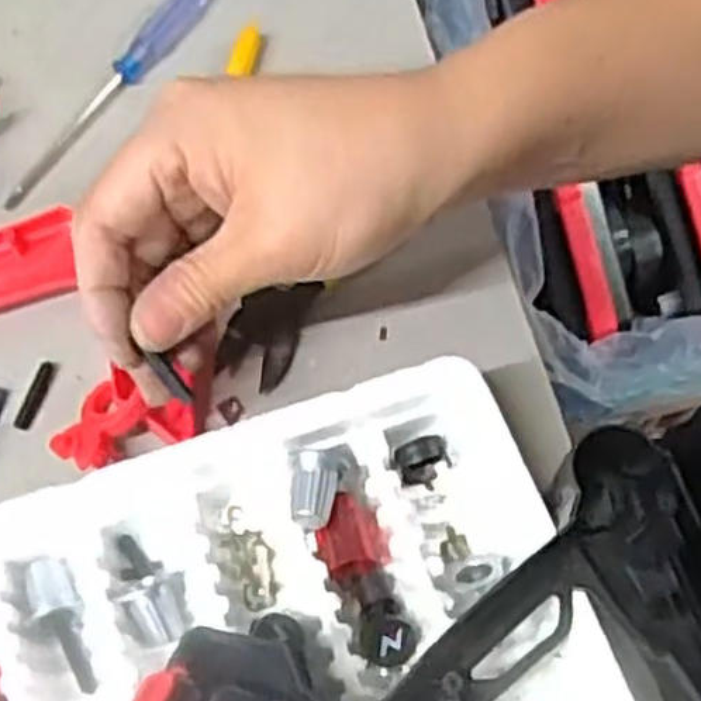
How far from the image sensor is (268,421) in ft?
1.060

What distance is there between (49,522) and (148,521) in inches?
1.27

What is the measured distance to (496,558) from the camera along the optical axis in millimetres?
323

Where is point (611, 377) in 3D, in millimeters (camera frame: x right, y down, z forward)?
(153, 20, 602)

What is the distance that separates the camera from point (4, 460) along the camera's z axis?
35.9cm

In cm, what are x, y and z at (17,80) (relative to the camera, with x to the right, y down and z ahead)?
(-13.8, -10.7, 43.8)

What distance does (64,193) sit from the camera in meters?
0.424

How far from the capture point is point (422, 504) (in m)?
0.343

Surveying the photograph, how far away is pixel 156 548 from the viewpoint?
1.094ft

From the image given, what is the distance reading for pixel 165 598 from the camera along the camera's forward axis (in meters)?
0.310

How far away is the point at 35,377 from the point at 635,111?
225 millimetres

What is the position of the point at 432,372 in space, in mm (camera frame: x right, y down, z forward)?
(26, 9, 328)

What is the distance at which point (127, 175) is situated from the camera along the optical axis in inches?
11.83

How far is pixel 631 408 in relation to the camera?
0.602 meters

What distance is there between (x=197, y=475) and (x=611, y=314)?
15.07 inches
